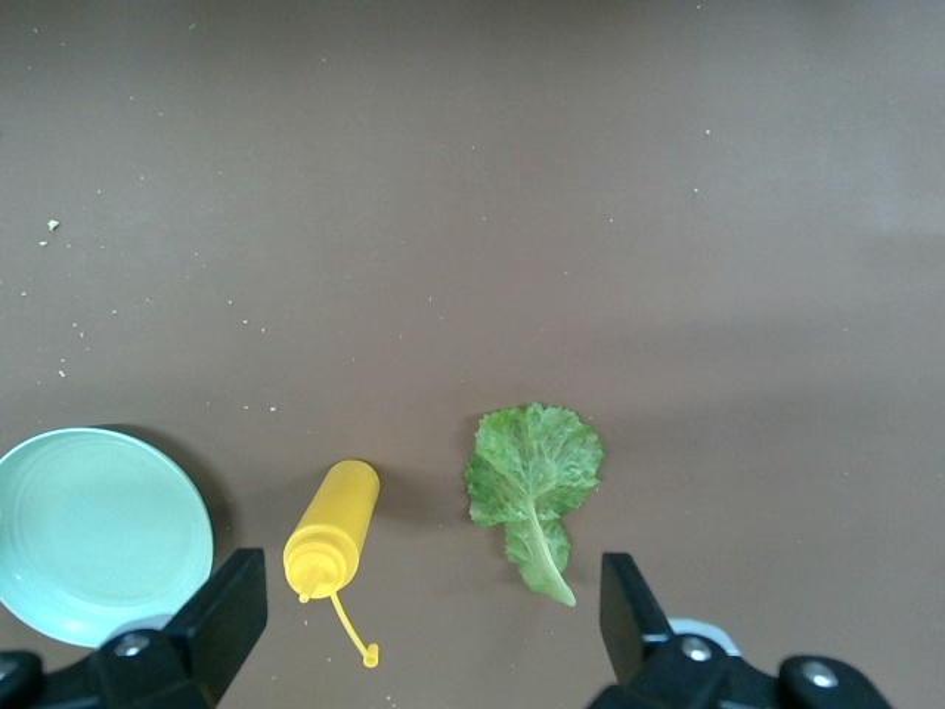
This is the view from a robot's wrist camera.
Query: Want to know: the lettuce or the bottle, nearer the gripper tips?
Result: the bottle
